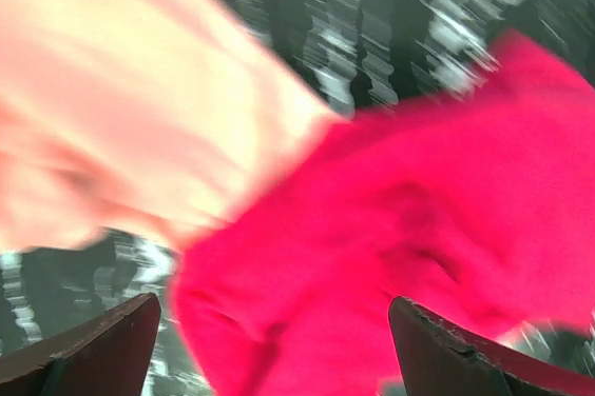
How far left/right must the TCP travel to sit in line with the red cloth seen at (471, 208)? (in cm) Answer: Just about 13.9 cm right.
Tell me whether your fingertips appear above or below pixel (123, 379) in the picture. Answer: In the picture, the fingertips are above pixel (123, 379).
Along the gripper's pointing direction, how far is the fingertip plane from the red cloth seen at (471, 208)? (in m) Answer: Approx. 0.133 m.
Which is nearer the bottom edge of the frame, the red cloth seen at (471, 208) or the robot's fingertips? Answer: The robot's fingertips are nearer the bottom of the frame than the red cloth seen at (471, 208).
